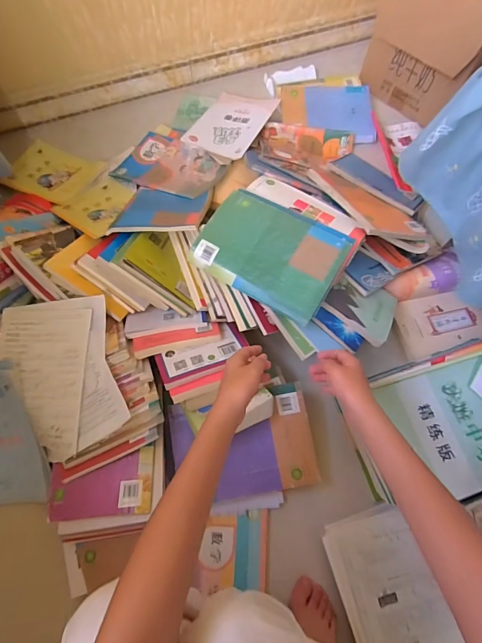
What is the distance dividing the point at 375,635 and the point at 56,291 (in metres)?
0.805

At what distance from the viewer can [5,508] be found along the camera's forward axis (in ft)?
2.255

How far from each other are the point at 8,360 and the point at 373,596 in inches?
29.62

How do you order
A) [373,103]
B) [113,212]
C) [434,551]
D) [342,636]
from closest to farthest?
[434,551] → [342,636] → [113,212] → [373,103]

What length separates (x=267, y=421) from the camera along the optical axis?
0.675 m

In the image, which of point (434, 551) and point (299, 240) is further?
point (299, 240)

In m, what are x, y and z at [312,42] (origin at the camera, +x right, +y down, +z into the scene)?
(0.225, -0.881, 1.144)

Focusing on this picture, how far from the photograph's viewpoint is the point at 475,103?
0.637m

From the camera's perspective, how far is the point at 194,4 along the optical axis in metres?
0.960

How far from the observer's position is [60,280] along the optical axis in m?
0.679

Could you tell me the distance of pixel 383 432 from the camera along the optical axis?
0.413 m

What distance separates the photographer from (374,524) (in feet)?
2.129

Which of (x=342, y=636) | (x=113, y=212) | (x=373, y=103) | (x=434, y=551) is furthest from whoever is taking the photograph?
(x=373, y=103)

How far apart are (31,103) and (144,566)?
115.0cm

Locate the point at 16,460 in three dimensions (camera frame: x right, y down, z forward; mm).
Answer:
(-431, 266, 694)

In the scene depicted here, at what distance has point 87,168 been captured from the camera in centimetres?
96.2

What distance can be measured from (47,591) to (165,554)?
543 mm

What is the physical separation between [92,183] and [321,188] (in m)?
0.566

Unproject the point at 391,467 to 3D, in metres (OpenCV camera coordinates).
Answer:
(0.163, 0.157, 0.391)

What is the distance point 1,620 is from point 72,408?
38.8 centimetres

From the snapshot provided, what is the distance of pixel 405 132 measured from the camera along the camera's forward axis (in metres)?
1.062

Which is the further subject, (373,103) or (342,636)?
(373,103)

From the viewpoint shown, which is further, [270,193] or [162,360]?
[270,193]
